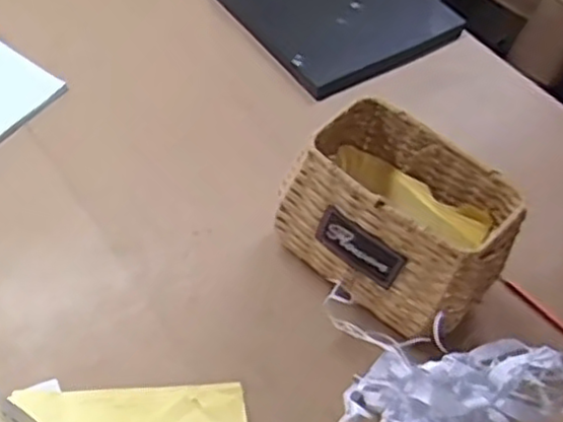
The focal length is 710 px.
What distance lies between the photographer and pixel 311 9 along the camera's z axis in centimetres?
125.1

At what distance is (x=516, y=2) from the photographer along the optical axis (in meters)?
1.618

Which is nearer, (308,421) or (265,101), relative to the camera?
(308,421)

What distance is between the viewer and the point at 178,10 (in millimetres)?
1260

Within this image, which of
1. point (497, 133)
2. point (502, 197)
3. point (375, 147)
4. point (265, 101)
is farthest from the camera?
point (497, 133)

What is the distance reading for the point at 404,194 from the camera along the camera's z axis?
92.4cm

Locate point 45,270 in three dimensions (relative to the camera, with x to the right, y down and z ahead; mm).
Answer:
(-296, 74, 857)

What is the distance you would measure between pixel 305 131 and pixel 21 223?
0.449m

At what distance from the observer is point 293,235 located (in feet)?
2.973

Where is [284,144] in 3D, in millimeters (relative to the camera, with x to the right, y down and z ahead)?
(1, -99, 1096)

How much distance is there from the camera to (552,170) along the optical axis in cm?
124.8

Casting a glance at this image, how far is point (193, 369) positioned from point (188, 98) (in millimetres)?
470

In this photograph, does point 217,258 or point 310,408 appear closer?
point 310,408

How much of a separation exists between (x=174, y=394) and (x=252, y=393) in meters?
0.088

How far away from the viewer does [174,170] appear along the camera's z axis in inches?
39.72

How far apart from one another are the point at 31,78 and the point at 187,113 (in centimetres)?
24.1

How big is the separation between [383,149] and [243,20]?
42.9 centimetres

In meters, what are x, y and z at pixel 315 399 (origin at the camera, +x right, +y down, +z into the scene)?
(0.037, 0.214, 0.814)

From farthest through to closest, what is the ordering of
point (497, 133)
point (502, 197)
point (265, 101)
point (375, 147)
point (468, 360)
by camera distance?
1. point (497, 133)
2. point (265, 101)
3. point (375, 147)
4. point (502, 197)
5. point (468, 360)

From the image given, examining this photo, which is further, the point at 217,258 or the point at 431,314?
the point at 217,258

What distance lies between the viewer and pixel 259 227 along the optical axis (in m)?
0.954

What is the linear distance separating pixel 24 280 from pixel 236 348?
0.900ft

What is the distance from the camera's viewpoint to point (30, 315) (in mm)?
816
